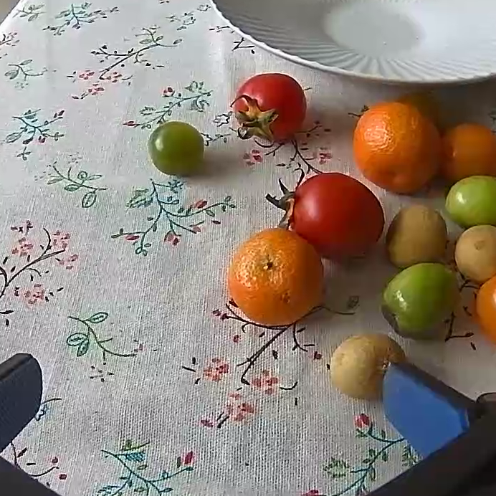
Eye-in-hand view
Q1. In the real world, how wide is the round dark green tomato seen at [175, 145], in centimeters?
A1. 2.5 cm

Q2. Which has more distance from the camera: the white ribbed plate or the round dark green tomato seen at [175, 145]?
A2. the white ribbed plate

